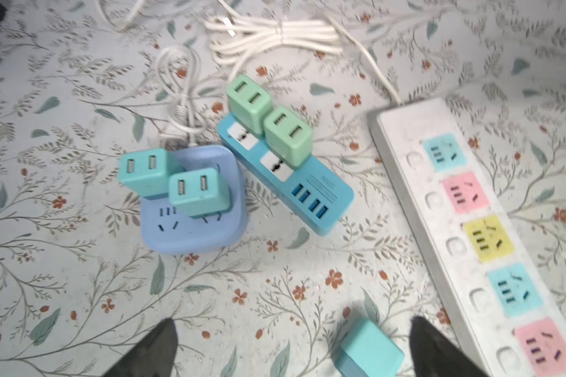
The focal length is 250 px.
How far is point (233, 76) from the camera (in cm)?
31.0
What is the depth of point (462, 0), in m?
0.36
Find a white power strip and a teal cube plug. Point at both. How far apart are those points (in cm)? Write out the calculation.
White power strip: pixel (515, 336), depth ≈ 20.1 cm
Teal cube plug: pixel (288, 132), depth ≈ 21.5 cm
Offset in the image plane ≈ 23.9 cm
Depth offset = 21.5 − 20.1 = 1.4 cm
Total distance = √(offset in the image plane² + depth offset²) = √(23.9² + 1.4²) = 23.9 cm
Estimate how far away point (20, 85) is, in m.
0.34
